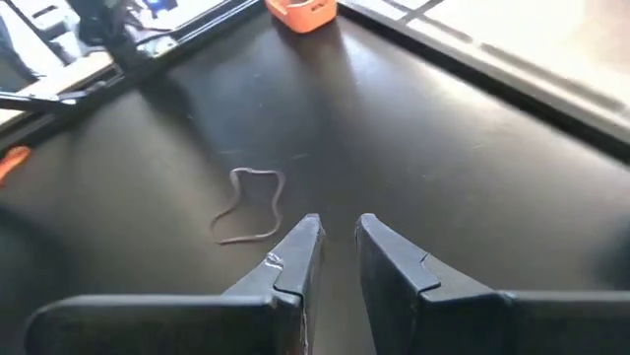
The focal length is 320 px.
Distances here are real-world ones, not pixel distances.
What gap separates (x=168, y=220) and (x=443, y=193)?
34.5 centimetres

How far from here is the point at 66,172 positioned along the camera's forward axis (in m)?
0.503

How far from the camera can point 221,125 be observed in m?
0.497

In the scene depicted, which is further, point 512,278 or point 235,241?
point 235,241

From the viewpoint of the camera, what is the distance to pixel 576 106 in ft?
1.290

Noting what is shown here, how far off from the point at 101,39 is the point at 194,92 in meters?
0.168

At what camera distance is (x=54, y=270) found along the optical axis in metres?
0.404

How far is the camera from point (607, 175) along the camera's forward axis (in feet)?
1.146

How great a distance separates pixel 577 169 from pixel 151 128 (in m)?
0.595

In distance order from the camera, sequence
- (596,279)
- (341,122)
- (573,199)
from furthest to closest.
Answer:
1. (341,122)
2. (573,199)
3. (596,279)

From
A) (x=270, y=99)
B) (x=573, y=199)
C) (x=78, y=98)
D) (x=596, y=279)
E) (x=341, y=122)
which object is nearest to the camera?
(x=596, y=279)

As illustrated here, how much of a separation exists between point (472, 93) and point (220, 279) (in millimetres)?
411

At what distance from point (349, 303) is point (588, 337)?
306mm

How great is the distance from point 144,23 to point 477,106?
619 mm

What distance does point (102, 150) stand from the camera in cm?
51.6

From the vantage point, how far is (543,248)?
12.58 inches

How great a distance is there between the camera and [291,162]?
434 millimetres

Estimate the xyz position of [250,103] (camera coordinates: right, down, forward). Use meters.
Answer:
(-0.102, -0.120, 0.514)

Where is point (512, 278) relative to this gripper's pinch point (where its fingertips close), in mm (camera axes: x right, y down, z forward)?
(183, 79, 200)

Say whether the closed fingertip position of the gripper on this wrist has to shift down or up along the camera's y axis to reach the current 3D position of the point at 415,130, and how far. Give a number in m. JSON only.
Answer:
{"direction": "up", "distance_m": 0.082}

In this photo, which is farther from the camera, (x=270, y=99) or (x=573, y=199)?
(x=270, y=99)

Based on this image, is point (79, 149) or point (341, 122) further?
point (79, 149)

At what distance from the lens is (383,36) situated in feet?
1.805

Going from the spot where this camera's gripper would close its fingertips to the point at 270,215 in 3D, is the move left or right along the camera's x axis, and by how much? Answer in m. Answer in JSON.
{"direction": "left", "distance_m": 0.065}

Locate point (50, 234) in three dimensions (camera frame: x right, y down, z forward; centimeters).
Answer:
(-36.5, 7.8, 43.9)

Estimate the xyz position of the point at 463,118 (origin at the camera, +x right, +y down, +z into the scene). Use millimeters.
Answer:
(199, -79, 425)

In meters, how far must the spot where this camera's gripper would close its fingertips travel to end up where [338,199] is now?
0.282
